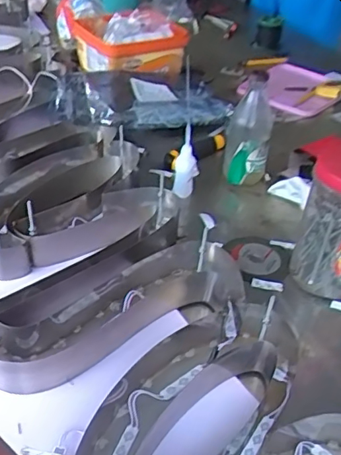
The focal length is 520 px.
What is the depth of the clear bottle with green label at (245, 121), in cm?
81.4
